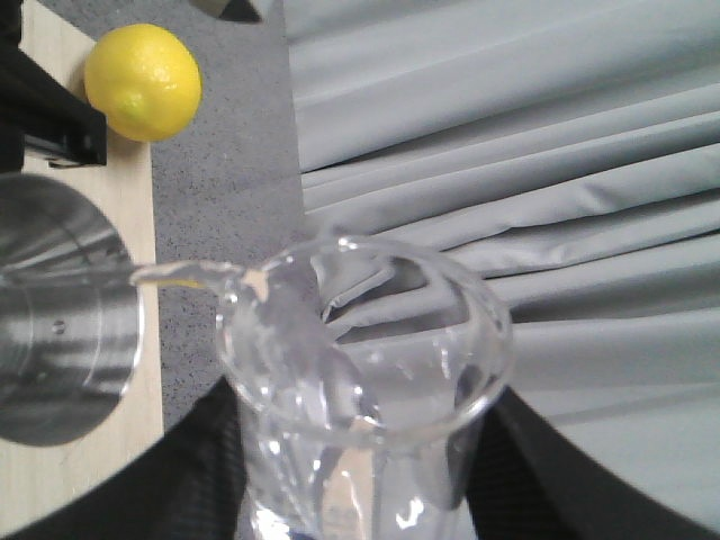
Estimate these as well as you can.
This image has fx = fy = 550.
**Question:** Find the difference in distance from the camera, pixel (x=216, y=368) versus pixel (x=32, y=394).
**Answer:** 35.4 centimeters

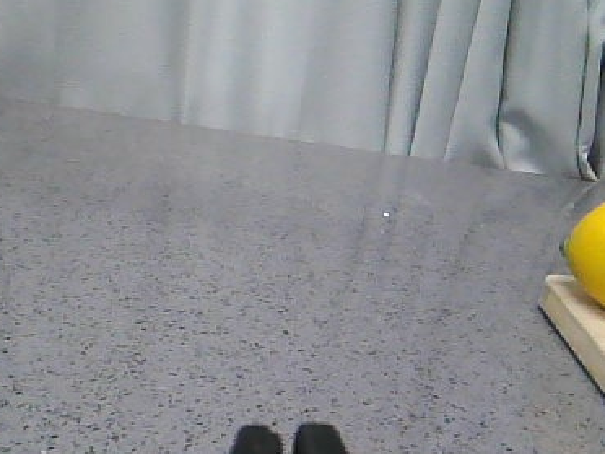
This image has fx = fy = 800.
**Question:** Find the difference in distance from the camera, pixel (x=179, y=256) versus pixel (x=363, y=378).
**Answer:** 10.2 centimeters

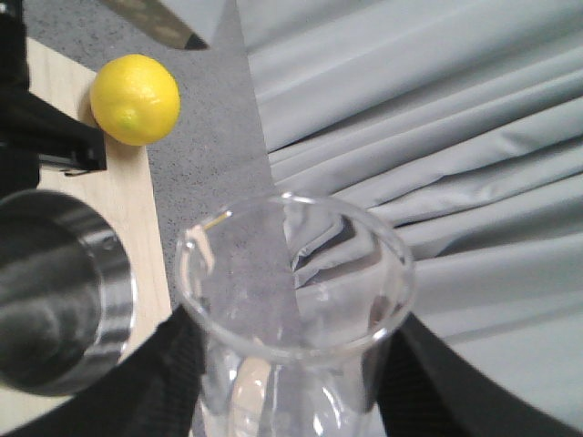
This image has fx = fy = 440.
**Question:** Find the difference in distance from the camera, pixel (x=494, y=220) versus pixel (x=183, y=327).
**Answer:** 48.4 centimeters

